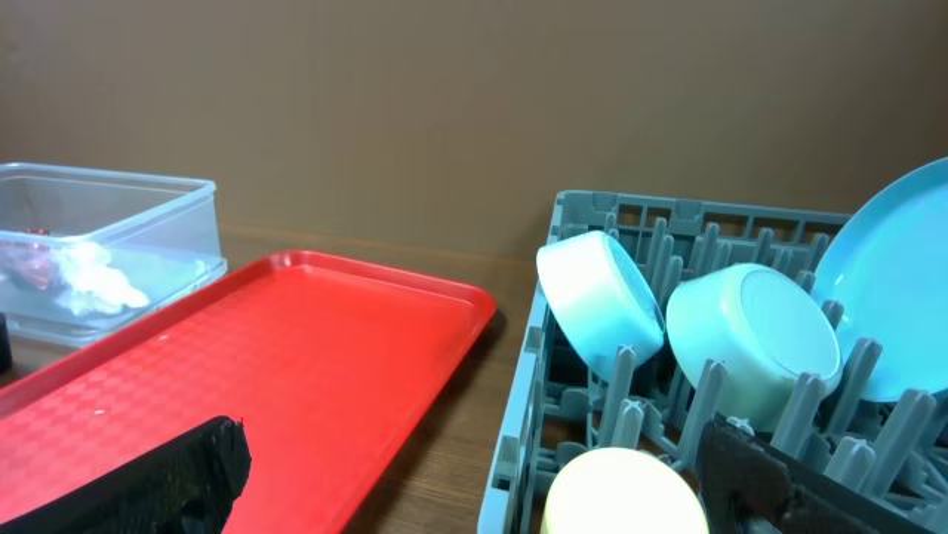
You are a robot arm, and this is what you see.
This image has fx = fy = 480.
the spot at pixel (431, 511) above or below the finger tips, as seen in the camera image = below
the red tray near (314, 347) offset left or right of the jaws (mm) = left: 144
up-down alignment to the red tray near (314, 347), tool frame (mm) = down: 179
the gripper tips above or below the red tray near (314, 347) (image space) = below
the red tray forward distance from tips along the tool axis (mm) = 296
